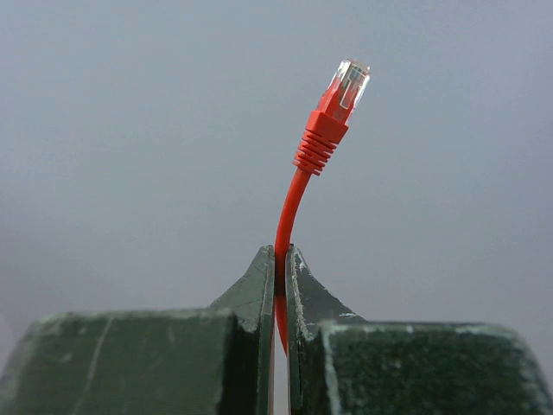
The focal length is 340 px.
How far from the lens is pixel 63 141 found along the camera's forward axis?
557mm

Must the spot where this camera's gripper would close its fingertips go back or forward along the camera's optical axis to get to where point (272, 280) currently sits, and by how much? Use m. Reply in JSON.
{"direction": "back", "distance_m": 0.044}

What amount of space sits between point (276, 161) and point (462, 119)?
28.8 centimetres

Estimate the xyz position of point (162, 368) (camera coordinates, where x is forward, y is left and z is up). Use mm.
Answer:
(31, 11, -14)

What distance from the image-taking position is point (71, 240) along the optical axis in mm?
610

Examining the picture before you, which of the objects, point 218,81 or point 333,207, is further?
point 333,207

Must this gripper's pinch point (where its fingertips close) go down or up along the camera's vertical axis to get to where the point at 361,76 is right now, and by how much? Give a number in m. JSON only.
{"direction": "up", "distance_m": 0.068}

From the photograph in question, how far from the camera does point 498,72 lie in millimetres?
483

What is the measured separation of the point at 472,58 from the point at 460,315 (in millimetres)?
422

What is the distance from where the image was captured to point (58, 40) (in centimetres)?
51.3

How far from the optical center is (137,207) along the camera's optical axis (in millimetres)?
581

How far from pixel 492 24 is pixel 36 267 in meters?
0.855

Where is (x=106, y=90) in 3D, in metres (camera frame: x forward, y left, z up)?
(0.529, 0.278, 0.192)

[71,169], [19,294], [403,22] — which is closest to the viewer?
[403,22]

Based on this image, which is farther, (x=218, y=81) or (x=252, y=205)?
(x=252, y=205)

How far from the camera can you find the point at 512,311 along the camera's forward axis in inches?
23.30

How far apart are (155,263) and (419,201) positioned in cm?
46.7

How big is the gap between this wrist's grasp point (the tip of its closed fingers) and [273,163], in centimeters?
40.5

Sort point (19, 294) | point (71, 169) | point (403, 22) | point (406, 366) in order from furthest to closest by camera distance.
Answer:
1. point (19, 294)
2. point (71, 169)
3. point (403, 22)
4. point (406, 366)

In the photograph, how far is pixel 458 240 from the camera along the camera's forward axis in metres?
0.561

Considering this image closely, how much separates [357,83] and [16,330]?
0.844m

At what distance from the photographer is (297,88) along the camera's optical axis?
508 millimetres

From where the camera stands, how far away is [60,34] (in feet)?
1.675

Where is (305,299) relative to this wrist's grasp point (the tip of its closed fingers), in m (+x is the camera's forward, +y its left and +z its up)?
(-0.059, -0.007, -0.005)

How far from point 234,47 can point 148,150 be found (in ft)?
0.699

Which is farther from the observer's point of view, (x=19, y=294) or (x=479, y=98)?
(x=19, y=294)

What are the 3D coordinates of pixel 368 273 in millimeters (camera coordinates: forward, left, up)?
(591, -148, -105)
